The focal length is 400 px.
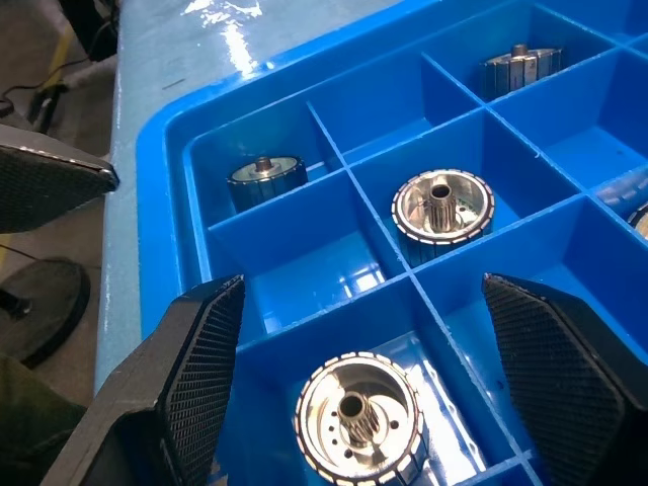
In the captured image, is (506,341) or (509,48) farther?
(509,48)

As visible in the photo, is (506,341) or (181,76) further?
(181,76)

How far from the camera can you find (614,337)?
2.71 inches

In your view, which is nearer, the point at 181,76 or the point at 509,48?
the point at 509,48

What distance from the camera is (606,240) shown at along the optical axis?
122 mm

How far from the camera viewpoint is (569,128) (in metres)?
0.172

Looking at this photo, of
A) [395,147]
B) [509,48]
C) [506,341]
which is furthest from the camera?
[509,48]

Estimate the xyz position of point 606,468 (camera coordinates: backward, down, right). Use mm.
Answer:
(-61, 35, 44)

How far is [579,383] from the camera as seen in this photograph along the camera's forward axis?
0.218 feet

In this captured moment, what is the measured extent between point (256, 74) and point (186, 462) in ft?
0.478

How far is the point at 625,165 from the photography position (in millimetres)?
162

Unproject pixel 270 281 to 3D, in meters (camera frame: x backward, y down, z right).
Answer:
(-0.172, 0.017, -0.020)

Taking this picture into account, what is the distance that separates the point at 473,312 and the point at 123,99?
0.318 m

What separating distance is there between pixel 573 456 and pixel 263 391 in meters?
0.085

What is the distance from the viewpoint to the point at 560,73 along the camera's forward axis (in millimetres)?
151

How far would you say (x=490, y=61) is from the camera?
0.181 meters

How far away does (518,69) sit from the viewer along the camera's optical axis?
17.3 centimetres

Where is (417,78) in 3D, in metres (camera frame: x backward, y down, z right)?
(-0.186, -0.076, 0.046)

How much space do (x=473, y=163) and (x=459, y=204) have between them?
0.030 meters

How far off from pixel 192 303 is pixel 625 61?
180 mm

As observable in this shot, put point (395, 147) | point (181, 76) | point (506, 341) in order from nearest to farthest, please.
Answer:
point (506, 341), point (395, 147), point (181, 76)

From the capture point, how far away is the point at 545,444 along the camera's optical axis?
0.249ft

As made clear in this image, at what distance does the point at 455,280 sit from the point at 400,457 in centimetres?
5.6
